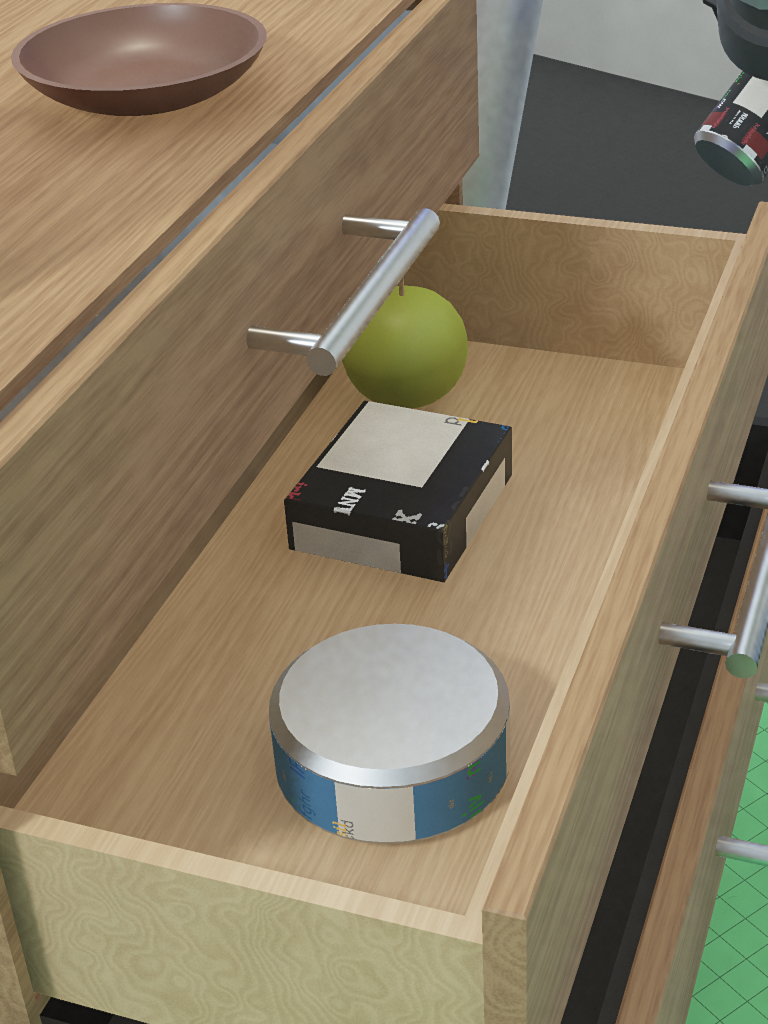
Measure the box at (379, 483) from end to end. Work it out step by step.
Actual span ~ 8.1 cm
Edges: (309, 468), (491, 507)
Apparent span = sqrt((491 - 309)**2 + (507 - 468)**2) = 186 px
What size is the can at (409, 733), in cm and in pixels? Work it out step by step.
Actual span ~ 8.2 cm
Edges: (271, 736), (509, 731)
Apparent span = sqrt((509 - 271)**2 + (736 - 731)**2) = 238 px
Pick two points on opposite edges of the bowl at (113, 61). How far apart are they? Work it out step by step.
Actual span ~ 8.9 cm
Edges: (15, 68), (260, 51)
Apparent span = sqrt((260 - 15)**2 + (68 - 51)**2) = 246 px
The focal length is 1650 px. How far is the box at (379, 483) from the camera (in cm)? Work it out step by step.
Distance from the camera = focal length * actual span / apparent span = 1650 * 8.1 / 186 = 71.9 cm
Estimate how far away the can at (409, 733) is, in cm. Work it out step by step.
Distance from the camera = focal length * actual span / apparent span = 1650 * 8.2 / 238 = 56.8 cm
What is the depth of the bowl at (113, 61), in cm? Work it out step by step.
Distance from the camera = focal length * actual span / apparent span = 1650 * 8.9 / 246 = 59.7 cm
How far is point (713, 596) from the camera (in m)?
0.83
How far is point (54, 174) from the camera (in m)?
0.57
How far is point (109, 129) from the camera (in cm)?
59.7
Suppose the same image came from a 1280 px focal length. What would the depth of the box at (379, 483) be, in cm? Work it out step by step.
Distance from the camera = focal length * actual span / apparent span = 1280 * 8.1 / 186 = 55.7 cm
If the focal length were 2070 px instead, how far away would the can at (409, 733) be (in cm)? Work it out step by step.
Distance from the camera = focal length * actual span / apparent span = 2070 * 8.2 / 238 = 71.3 cm
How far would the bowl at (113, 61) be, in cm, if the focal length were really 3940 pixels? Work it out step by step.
Distance from the camera = focal length * actual span / apparent span = 3940 * 8.9 / 246 = 142.5 cm
